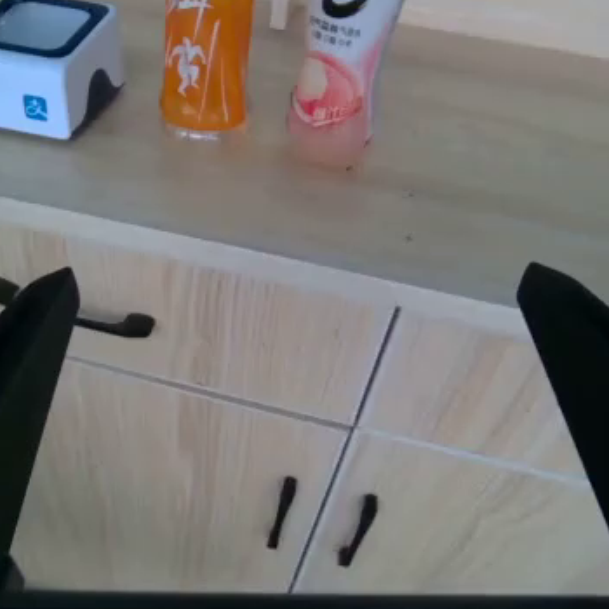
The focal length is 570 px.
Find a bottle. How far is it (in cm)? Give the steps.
Location: (211, 107)
Opposite edges: (164, 64), (246, 68)
Span in pixels = √((246 − 164)² + (68 − 64)²) = 82 px
True span ≈ 5.8 cm
Depth = focal length × true span / span in pixels = 570 × 5.8 / 82 = 40.3 cm
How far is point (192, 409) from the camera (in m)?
0.492
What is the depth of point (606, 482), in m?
0.094
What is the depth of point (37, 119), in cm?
41.1
